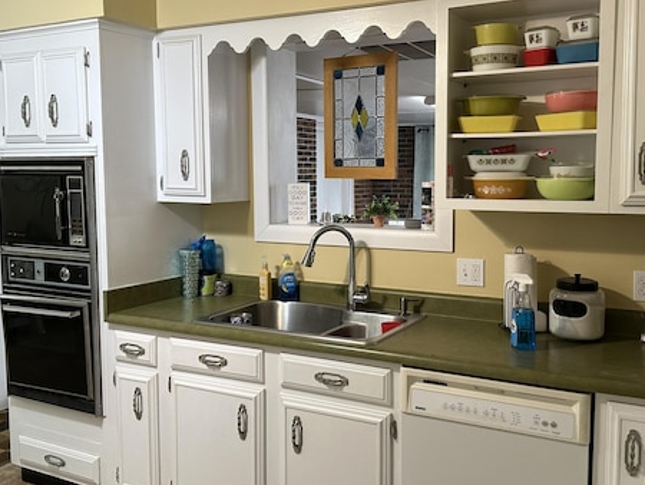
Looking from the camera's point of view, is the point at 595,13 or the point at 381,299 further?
the point at 381,299

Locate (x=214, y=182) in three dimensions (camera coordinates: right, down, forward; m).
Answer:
(-0.49, -0.27, 3.13)

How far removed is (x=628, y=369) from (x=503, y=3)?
131 cm

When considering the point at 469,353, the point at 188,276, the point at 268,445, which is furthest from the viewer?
the point at 188,276

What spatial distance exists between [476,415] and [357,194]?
573 centimetres

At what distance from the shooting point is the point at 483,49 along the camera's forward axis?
2.44 m

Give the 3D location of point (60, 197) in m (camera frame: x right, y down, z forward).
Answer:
(-1.13, -0.20, 3.04)

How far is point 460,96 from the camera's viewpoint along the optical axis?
2613 mm

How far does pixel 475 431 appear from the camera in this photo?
2178 mm

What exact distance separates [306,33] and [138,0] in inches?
31.0

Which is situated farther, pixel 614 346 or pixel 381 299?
pixel 381 299

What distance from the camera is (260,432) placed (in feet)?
8.72

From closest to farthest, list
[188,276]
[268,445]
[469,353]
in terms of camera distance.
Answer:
[469,353] < [268,445] < [188,276]

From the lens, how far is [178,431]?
2880 millimetres

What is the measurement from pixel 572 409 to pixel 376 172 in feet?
4.93

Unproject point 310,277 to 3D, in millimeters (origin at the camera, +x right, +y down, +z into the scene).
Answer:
(-55, 163, 3205)

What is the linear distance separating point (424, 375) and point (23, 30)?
2.32 m

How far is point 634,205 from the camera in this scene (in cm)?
219

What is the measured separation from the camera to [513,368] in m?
2.10

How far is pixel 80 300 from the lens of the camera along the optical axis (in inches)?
121

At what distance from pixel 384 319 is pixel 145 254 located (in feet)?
3.77

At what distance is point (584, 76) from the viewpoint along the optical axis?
8.10ft

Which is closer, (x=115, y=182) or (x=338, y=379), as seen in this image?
(x=338, y=379)
